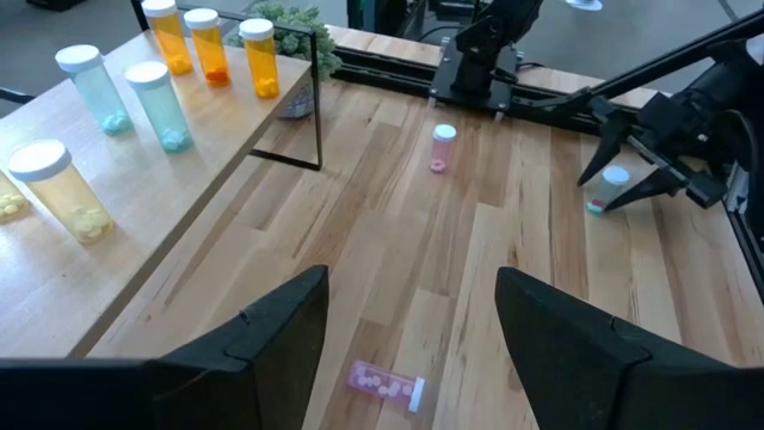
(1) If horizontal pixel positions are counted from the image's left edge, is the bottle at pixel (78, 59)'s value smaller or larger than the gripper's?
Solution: smaller
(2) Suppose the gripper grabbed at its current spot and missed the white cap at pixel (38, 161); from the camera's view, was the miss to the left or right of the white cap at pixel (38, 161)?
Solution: right
